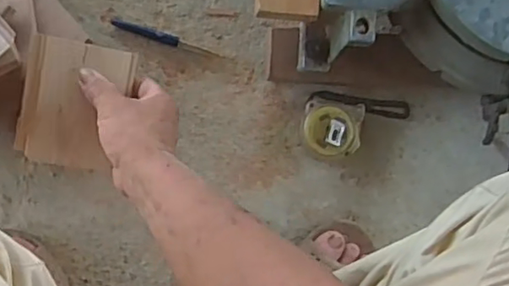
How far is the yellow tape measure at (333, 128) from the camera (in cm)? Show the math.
Opposite edges: (301, 128), (361, 128)
Real size ≈ 6.6 cm
Size in pixels = 361 − 301 = 60 px
Focal length ≈ 580 px
Depth = focal length × real size / size in pixels = 580 × 6.6 / 60 = 63.8 cm
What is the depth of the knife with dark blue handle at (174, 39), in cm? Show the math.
Opposite edges: (108, 19), (221, 57)
Real size ≈ 12.8 cm
Size in pixels = √((221 − 108)² + (57 − 19)²) = 119 px
Depth = focal length × real size / size in pixels = 580 × 12.8 / 119 = 62.4 cm
